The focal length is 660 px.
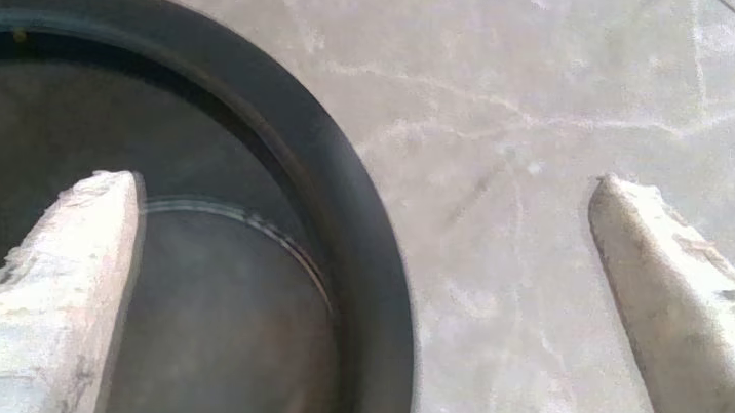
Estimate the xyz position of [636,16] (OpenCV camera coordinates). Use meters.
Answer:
(0.227, -0.160, 0.589)

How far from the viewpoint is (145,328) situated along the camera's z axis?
455mm

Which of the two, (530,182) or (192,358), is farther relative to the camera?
(530,182)

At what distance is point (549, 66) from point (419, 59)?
108 millimetres

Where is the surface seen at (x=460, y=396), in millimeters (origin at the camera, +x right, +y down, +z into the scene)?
(65, 137, 476)

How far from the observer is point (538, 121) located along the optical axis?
21.52 inches

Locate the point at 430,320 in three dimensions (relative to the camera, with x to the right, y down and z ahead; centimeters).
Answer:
(4.5, 8.4, 48.7)

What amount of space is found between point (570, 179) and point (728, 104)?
159 millimetres

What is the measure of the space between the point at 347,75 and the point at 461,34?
103 millimetres

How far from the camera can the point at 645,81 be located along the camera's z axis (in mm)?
571

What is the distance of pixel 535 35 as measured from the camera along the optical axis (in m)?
0.57

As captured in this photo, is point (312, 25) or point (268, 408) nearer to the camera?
point (268, 408)

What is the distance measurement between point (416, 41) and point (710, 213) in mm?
270

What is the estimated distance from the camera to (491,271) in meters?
0.51

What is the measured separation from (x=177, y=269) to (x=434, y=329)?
7.54 inches

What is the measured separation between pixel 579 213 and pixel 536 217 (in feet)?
0.11

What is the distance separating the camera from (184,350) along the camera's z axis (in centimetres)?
45.5

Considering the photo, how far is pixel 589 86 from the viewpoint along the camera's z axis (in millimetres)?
563

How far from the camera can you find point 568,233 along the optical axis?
1.711 feet

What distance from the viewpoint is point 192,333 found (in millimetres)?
459
